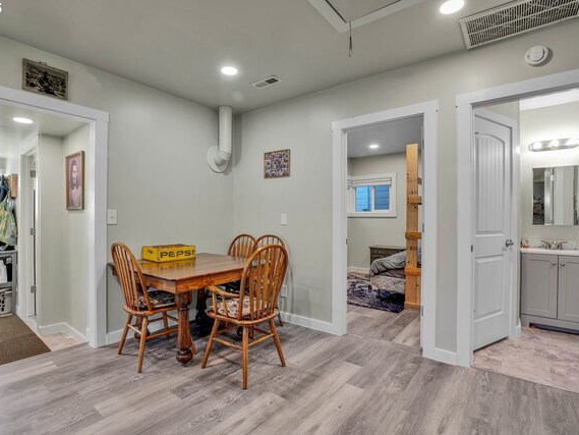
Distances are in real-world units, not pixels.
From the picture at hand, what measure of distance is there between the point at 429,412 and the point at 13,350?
333 cm

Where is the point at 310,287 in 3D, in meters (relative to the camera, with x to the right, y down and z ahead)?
(0.22, 0.72, 3.32)

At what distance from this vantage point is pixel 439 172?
255 centimetres

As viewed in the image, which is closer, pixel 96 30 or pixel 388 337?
pixel 96 30

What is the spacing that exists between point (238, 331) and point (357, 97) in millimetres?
2446

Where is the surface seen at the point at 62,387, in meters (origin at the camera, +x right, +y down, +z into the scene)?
(-1.50, 1.12, 2.09)

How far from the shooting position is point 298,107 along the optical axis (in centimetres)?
339

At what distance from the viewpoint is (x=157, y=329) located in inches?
124

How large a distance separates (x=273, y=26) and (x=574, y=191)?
11.8ft

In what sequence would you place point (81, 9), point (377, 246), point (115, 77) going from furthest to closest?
1. point (377, 246)
2. point (115, 77)
3. point (81, 9)

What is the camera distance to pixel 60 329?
333 cm

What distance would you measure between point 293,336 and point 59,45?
3027 millimetres

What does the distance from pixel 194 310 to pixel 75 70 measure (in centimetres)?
251

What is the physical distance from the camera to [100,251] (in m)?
2.72

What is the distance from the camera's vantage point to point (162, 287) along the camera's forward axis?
2.28 m

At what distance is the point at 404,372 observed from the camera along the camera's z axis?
238 centimetres

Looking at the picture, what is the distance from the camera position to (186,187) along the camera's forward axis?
3.45 meters

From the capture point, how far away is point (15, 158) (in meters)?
4.10

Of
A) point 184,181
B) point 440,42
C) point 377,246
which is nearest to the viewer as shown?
point 440,42

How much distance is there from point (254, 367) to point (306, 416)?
0.67 m

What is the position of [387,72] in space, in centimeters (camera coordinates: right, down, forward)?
(84, -125, 282)

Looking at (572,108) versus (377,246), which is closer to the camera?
(572,108)

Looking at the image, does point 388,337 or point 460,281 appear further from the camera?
point 388,337
